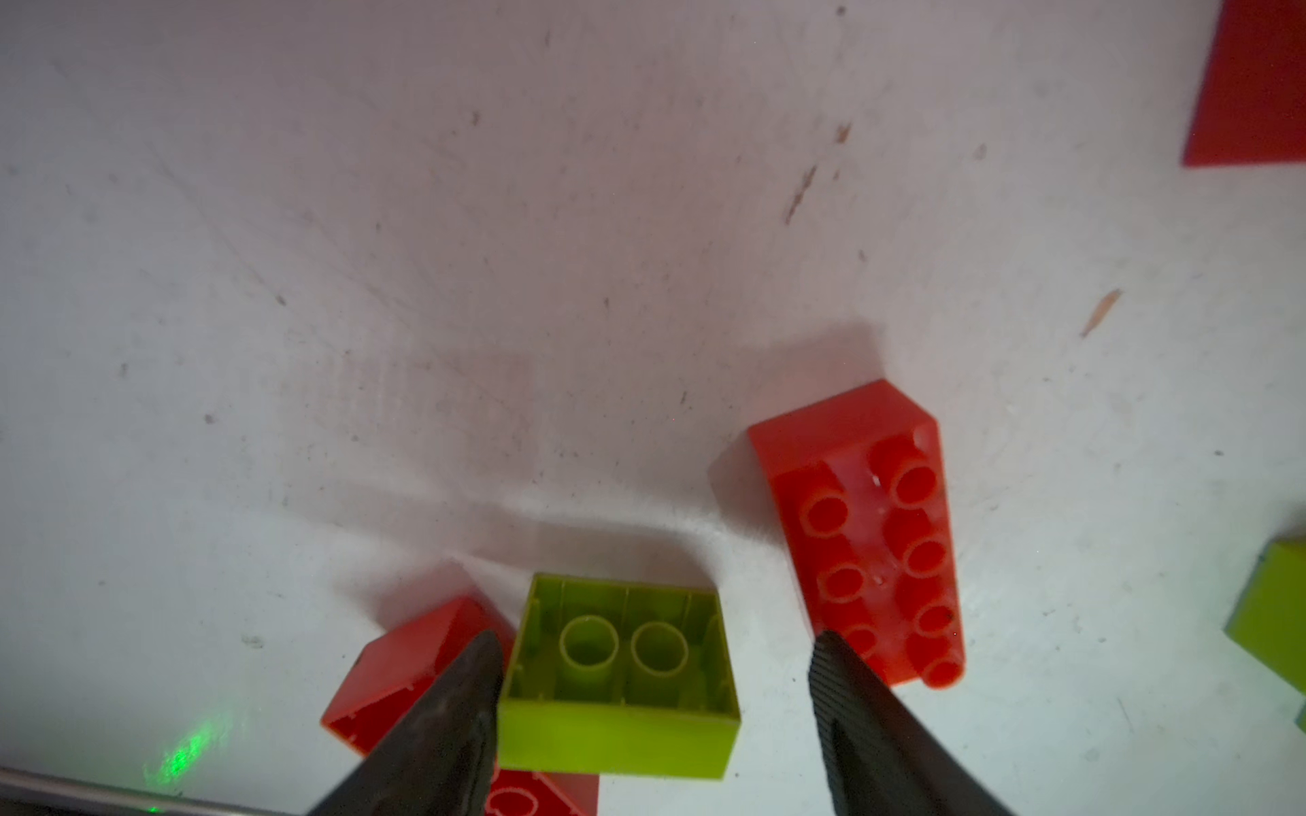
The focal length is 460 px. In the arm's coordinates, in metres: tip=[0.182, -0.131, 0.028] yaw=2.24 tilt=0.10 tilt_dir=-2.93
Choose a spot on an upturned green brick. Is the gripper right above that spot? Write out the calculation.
Upturned green brick: pixel (617, 732)
Going straight down, the gripper lands at: (652, 641)
Gap right in the picture ≈ -0.008 m
Gap up in the picture ≈ -0.008 m
Picture right, in the arm's axes = (cos(yaw), sin(yaw)) = (cos(2.24), sin(2.24)) = (-0.620, 0.784)
Picture up, in the arm's axes = (-sin(yaw), cos(yaw)) = (-0.784, -0.620)
Move = gap right · picture right + gap up · picture up = -0.008 · (-0.620, 0.784) + (-0.008) · (-0.784, -0.620) = (0.011, -0.001) m
Target = tip + move = (0.182, -0.131) + (0.011, -0.001) = (0.193, -0.132) m
Length of the move = √(0.011² + (-0.001)²) = 0.011 m
Lined up (within 0.02 m)? 0.011 < 0.02, so yes
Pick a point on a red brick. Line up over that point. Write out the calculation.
Red brick: pixel (869, 538)
Going straight down, the gripper lands at: (652, 641)
Gap right in the picture ≈ 0.044 m
Gap up in the picture ≈ 0.025 m
Picture right, in the arm's axes = (cos(yaw), sin(yaw)) = (cos(2.24), sin(2.24)) = (-0.620, 0.784)
Picture up, in the arm's axes = (-sin(yaw), cos(yaw)) = (-0.784, -0.620)
Move = gap right · picture right + gap up · picture up = 0.044 · (-0.620, 0.784) + 0.025 · (-0.784, -0.620) = (-0.047, 0.019) m
Target = tip + move = (0.182, -0.131) + (-0.047, 0.019) = (0.135, -0.112) m
Length of the move = √((-0.047)² + 0.019²) = 0.051 m
Already lined up (within 0.02 m)? 0.051 ≥ 0.02, so no
